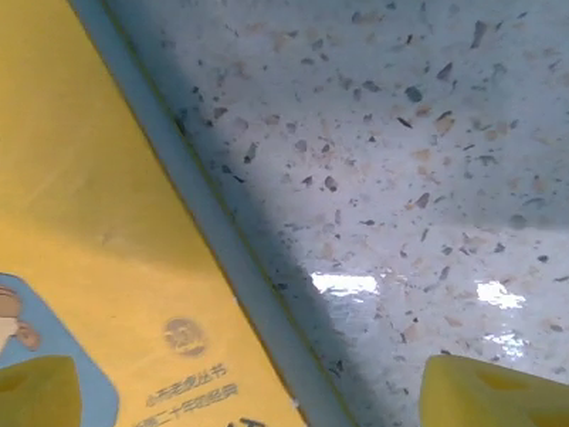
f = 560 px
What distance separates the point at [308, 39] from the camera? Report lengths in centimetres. 10.5 cm.
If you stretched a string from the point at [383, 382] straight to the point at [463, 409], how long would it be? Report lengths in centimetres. 5.6 cm.
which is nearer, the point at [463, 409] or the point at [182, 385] The point at [463, 409].
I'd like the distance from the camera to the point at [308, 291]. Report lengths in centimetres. 12.8 cm.
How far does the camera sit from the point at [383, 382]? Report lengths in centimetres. 13.6 cm.
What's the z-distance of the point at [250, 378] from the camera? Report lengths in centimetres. 11.7 cm.
